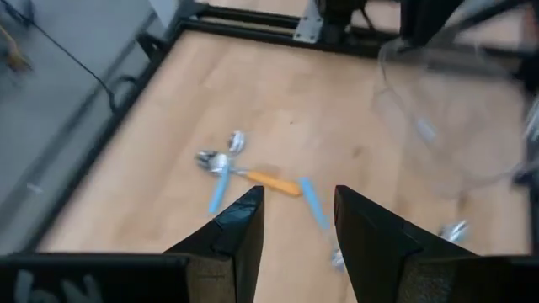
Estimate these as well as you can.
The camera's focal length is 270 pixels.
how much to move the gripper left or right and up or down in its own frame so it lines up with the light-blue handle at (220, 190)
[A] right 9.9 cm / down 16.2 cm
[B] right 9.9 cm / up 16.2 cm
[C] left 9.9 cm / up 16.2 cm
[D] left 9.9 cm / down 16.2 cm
D
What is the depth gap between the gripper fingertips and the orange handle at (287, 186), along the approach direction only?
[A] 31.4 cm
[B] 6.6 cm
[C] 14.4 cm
A
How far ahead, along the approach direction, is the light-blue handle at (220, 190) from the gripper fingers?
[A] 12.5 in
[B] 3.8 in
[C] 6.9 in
A
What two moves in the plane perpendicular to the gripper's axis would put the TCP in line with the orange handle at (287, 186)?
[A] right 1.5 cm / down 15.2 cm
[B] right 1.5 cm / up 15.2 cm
A
